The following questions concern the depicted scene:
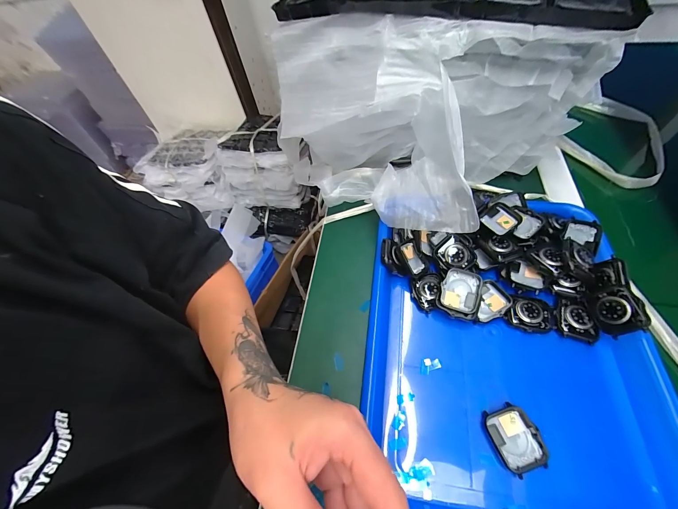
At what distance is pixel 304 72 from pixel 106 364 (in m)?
0.347

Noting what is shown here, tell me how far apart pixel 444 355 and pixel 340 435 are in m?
0.172

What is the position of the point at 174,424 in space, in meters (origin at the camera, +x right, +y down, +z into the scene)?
(-0.156, 0.161, 0.274)

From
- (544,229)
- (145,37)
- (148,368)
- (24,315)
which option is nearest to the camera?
(24,315)

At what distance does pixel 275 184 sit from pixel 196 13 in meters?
0.639

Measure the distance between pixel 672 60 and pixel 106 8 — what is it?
62.39 inches

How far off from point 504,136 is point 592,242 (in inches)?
6.06

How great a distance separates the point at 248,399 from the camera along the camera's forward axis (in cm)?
18.8

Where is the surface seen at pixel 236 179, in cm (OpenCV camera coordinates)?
(-35.5, -26.0, 100.8)

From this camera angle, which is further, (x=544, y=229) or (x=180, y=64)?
(x=180, y=64)

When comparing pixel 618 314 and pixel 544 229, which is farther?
pixel 544 229

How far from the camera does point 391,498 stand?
143mm

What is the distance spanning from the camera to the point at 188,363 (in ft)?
0.954

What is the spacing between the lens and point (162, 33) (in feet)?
3.368

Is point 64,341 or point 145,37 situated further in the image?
point 145,37

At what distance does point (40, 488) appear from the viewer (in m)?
0.167

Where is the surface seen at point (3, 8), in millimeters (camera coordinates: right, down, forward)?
(-1403, -1029, 1213)

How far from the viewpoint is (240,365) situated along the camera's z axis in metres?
0.214

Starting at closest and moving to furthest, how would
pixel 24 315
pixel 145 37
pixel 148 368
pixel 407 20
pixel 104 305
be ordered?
pixel 24 315, pixel 104 305, pixel 148 368, pixel 407 20, pixel 145 37

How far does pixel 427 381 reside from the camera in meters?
0.282

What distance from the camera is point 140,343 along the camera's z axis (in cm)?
23.7

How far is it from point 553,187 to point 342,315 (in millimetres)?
347

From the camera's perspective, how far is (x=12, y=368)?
0.531ft
